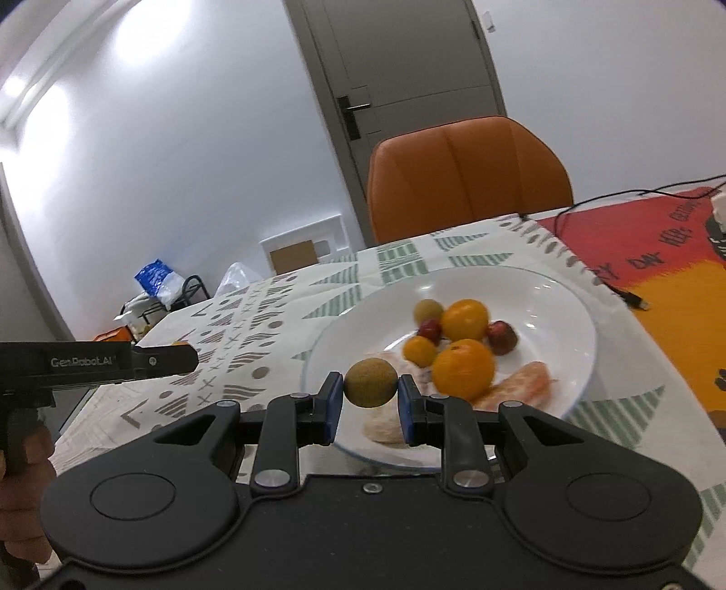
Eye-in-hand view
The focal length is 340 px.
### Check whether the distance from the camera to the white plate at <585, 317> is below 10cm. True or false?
false

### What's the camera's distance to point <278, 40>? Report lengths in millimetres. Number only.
1247

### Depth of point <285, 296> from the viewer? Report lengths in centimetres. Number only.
45.5

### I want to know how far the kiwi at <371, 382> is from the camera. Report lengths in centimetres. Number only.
12.8

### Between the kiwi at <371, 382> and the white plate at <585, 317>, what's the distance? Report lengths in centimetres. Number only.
15.6

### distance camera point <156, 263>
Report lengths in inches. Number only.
68.1

